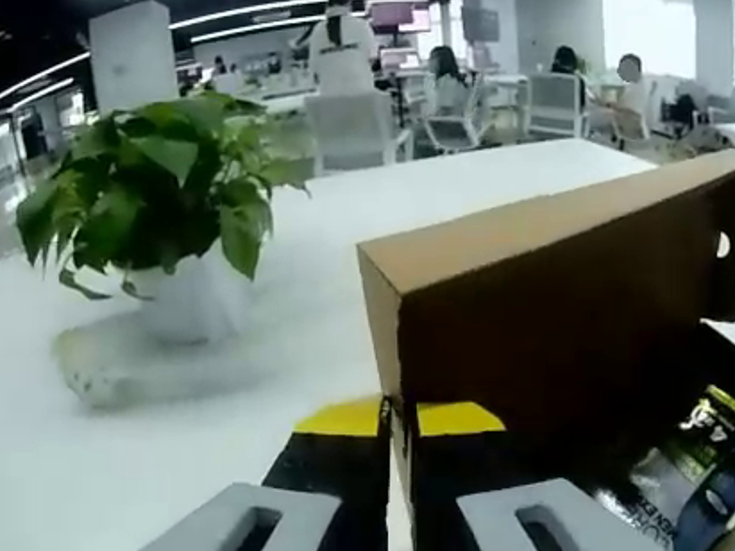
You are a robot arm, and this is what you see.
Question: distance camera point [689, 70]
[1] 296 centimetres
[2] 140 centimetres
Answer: 1

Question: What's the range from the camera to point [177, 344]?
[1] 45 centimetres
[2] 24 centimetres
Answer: 1

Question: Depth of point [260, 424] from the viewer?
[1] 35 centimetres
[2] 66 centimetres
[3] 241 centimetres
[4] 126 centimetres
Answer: 1

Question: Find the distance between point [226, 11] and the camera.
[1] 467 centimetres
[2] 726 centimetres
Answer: 1

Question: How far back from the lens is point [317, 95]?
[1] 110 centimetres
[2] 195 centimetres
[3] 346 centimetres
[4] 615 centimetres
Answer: 2

